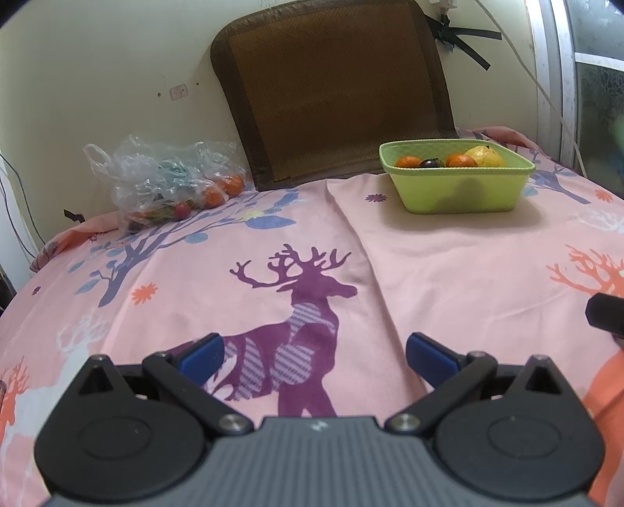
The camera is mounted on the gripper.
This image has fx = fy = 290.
How far away from the viewer does the rectangular lime plastic basket located at [460, 191] sit (centimetres)? A rough figure will do.

The camera is 25 cm from the rectangular lime plastic basket located at [460, 191].

Estimate how far from the lens pixel [428, 93] is. Give it in centimetres. A rough figure will do.

I'd say 42 cm.

Does the soft printed bedsheet located at [448, 273] appear closer to the camera than pixel [391, 345] in this picture? Answer yes or no.

no

The rectangular lime plastic basket located at [460, 191] is how far from pixel [456, 198] (centimetres)? A rough figure will do.

Looks like 1 cm.

Between pixel [428, 93] and the soft printed bedsheet located at [448, 273], how far is it (centimetres)? A rough figure will do.

It's about 40 cm.

If I'm looking through this camera, how far away is pixel [554, 319] (centimetres)? A rough figure will do.

14 cm or so.

Is it pixel [444, 114] or pixel [492, 176] that's closer to the camera?

Pixel [492, 176].

Is pixel [456, 198] nearer to the camera than pixel [341, 359], or the other way round?

Pixel [341, 359] is nearer.

